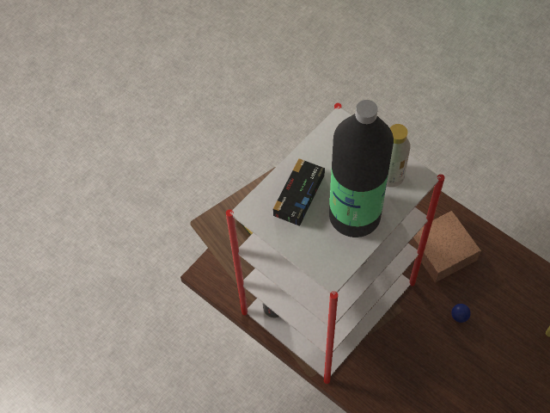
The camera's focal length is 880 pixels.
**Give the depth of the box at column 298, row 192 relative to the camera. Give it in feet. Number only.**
4.9

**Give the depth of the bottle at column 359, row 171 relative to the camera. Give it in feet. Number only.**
4.2

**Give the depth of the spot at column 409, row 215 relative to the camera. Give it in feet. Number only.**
5.4

